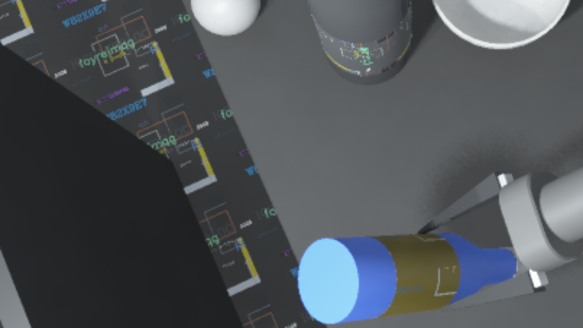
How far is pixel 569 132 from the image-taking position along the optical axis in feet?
3.32

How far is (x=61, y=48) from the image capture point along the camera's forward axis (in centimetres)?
205.0

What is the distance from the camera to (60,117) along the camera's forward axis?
4.257 ft

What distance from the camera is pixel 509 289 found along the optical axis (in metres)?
0.77

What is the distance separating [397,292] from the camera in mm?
763

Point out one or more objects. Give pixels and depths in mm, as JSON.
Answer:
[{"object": "bottle", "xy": [397, 275], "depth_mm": 762}, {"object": "ball", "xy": [226, 0], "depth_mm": 1006}]
